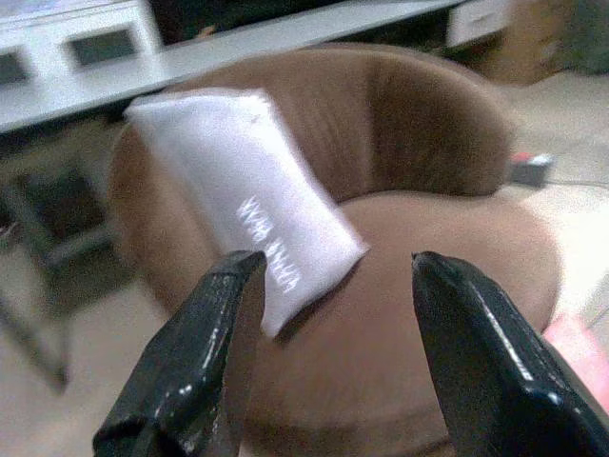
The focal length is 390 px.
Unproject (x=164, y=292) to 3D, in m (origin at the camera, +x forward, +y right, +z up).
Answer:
(0.564, -0.209, -0.095)

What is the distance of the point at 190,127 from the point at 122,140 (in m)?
0.13

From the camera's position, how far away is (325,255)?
0.59m

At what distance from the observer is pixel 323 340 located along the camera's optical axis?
0.58 meters

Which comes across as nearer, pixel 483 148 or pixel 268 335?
pixel 268 335

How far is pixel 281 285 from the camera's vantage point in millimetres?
558

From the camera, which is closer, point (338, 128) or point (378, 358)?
point (378, 358)

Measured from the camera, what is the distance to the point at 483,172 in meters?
0.86

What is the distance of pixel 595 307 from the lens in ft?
3.23

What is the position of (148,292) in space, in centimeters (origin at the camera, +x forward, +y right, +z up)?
(56.9, -23.3, -9.5)

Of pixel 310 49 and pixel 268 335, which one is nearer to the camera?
pixel 268 335

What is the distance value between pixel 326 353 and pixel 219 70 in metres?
0.64

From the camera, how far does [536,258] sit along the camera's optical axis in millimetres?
674

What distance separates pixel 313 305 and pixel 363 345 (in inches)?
4.26

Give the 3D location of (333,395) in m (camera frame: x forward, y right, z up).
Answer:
(0.524, 0.035, -0.227)

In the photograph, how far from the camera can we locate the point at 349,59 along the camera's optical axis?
0.89m

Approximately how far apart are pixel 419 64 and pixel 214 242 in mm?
612

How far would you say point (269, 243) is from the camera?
1.883 ft

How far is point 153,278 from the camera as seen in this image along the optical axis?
561 millimetres

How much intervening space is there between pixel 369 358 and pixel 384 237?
0.28 meters
